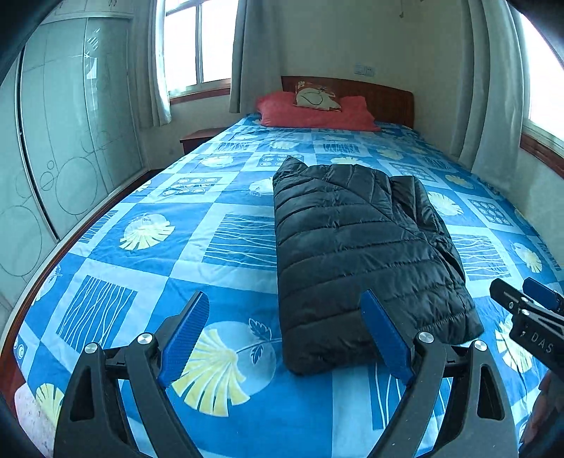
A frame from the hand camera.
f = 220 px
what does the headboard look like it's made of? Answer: Brown wood
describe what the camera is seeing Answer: A dark quilted garment lies on a bed with blue and white patterned bedding, with red pillows at the headboard, a wardrobe on the left and black gripper fingers with blue pads in front.
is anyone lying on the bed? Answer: No, nobody's on it.
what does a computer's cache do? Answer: It keeps recently or frequently used data close at hand so it can be accessed faster.
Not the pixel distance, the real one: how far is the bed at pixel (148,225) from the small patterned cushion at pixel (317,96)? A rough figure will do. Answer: Around 140cm
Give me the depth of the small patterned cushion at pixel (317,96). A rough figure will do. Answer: Around 126cm
